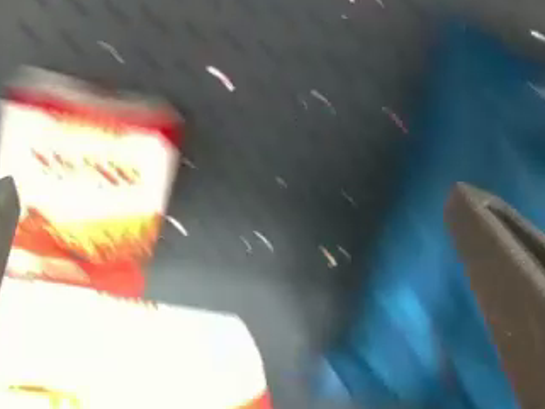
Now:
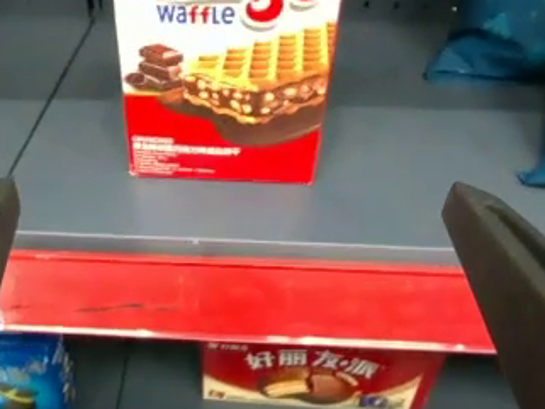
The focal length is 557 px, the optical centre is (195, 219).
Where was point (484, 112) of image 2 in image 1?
out of view
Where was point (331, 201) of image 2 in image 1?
out of view
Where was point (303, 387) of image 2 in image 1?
out of view
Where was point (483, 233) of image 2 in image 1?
on the gripper
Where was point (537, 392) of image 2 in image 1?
on the gripper
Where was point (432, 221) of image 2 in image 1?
out of view
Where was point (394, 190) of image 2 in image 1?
out of view
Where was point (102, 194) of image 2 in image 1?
out of view
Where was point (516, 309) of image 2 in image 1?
on the gripper
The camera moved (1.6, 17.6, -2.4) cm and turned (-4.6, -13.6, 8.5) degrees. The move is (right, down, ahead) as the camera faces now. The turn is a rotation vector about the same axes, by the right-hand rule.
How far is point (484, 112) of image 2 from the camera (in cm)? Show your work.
Same point in image 1: out of view, so can't triangulate
Estimated depth ≈ 37.5 cm
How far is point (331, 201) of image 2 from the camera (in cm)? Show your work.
Same point in image 1: out of view, so can't triangulate
Estimated depth ≈ 30.6 cm
